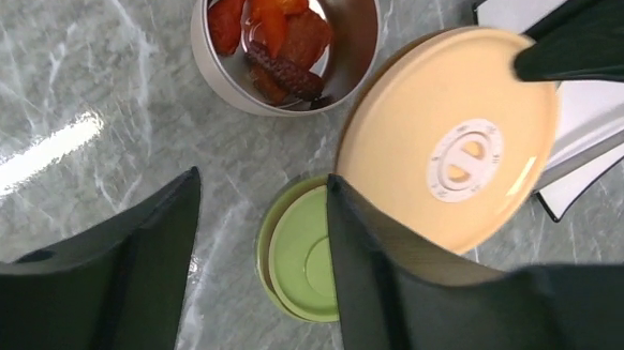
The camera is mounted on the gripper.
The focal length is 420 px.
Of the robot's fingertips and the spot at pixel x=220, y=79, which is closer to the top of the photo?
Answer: The spot at pixel x=220, y=79
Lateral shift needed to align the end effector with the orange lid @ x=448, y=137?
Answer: Right 0.081 m
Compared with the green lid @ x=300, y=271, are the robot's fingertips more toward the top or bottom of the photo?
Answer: Top
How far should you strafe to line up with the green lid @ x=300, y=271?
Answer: Right 0.021 m
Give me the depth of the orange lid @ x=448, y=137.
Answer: About 0.186 m
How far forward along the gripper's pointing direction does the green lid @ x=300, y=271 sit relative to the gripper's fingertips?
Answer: About 0.038 m
